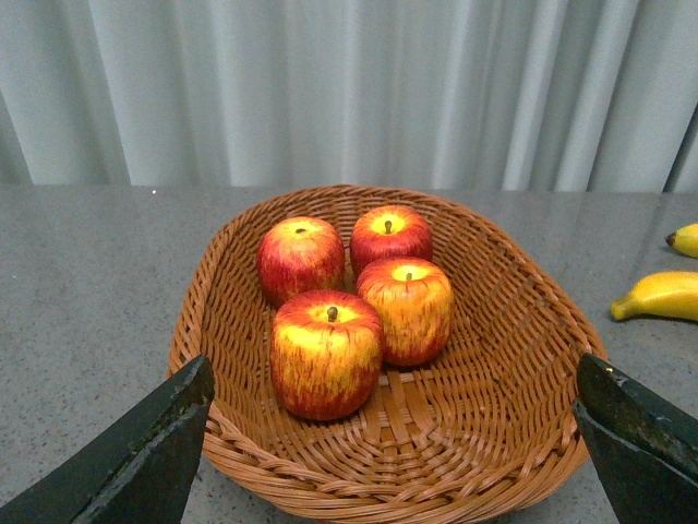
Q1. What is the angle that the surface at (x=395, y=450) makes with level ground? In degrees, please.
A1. 1°

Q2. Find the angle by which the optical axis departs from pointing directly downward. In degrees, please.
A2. 61°

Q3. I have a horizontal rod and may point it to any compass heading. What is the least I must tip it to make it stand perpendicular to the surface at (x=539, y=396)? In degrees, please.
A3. 32°

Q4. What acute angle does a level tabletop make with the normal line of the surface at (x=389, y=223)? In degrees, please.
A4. 73°

